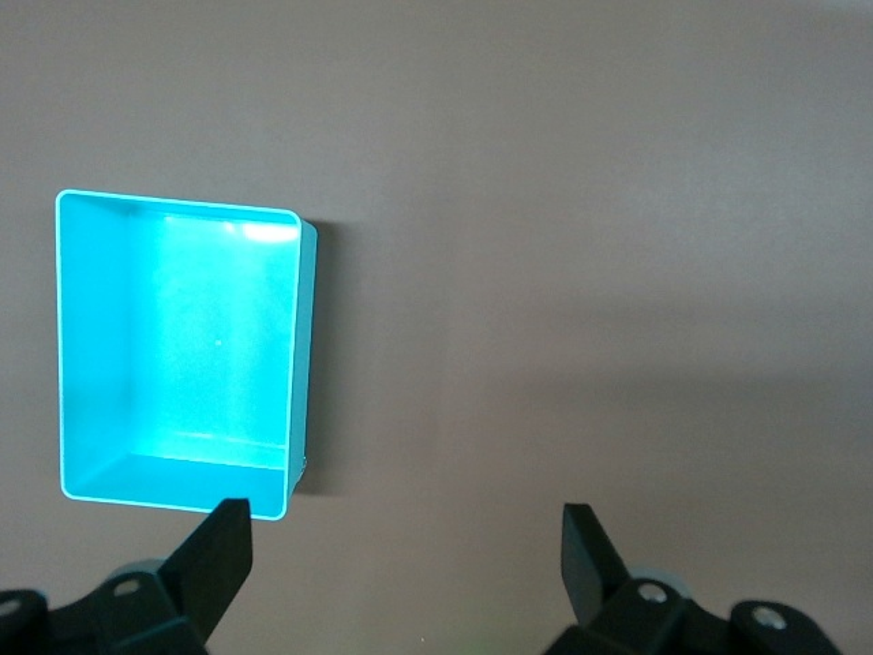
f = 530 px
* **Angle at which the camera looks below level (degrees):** 82 degrees
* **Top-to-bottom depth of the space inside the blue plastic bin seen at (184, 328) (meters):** 0.10 metres
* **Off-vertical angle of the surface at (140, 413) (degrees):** 86 degrees
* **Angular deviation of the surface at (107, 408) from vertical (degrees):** 4 degrees
